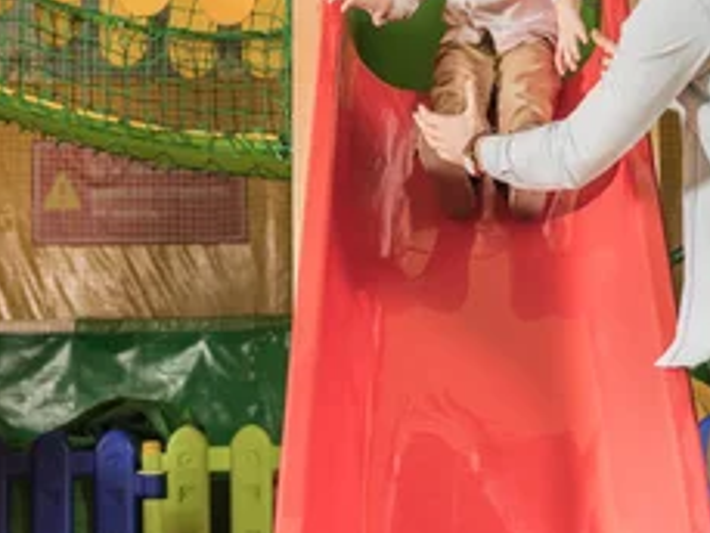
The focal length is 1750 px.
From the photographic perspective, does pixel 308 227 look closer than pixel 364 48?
Yes

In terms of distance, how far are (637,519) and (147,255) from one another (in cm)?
656

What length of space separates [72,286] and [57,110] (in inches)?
171

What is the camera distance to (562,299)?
3.37 metres

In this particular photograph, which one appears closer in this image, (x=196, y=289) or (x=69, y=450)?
(x=69, y=450)

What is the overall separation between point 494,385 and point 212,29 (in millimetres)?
2108

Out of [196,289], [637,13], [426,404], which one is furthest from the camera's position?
[196,289]

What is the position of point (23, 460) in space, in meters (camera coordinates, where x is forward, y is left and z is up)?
(5.99, 1.10, -0.65)

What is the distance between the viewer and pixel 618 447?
9.79ft

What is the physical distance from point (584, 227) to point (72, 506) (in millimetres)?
2995

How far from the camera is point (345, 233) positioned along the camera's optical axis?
3.50 meters

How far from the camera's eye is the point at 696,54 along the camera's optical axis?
8.10 ft

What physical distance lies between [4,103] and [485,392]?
2.16 m

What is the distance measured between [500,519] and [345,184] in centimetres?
91

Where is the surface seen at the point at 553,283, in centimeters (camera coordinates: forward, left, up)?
(341, -39, -3)

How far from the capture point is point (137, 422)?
7.20m

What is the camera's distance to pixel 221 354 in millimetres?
8326

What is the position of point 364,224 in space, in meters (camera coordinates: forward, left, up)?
(3.56, -0.02, 0.09)

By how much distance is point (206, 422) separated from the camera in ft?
27.2

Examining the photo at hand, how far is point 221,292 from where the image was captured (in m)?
9.17

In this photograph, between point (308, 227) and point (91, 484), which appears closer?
point (308, 227)

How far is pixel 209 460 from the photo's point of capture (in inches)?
231

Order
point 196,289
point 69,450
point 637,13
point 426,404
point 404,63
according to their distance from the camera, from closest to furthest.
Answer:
point 637,13, point 426,404, point 404,63, point 69,450, point 196,289
